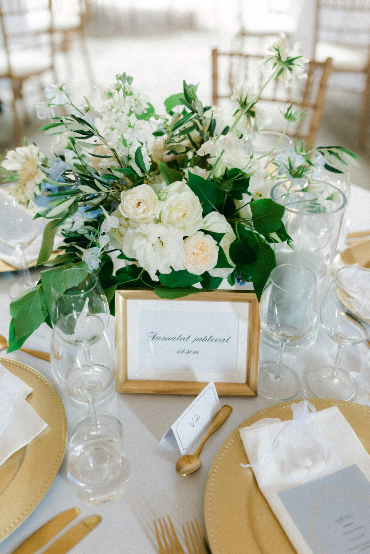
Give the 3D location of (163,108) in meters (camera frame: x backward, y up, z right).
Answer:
(-3.82, 1.41, -0.18)

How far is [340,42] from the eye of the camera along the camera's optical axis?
151 inches

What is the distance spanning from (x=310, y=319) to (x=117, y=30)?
7019 mm

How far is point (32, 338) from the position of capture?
1005 mm

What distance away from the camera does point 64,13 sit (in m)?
4.68

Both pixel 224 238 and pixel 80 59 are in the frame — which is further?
pixel 80 59

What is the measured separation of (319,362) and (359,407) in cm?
15

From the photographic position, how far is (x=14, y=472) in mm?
717

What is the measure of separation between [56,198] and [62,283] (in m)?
0.15

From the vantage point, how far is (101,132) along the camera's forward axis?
829 millimetres

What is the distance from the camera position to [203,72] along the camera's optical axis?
5.16 meters

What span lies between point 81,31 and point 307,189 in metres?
4.24

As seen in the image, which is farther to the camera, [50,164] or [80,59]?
[80,59]

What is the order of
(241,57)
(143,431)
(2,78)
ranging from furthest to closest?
(2,78) → (241,57) → (143,431)

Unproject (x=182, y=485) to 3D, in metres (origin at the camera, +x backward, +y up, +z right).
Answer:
(-0.73, -0.33, 0.00)

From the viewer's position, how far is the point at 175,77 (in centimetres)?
504

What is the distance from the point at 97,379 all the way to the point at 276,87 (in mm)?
1783

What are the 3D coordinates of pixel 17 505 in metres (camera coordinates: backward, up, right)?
(-0.67, -0.34, -0.25)

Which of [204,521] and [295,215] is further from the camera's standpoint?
[295,215]

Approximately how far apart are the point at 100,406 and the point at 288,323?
378 mm

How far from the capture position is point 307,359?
0.96 meters

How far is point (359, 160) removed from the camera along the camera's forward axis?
145 inches

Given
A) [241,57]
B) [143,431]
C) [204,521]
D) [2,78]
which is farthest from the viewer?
[2,78]
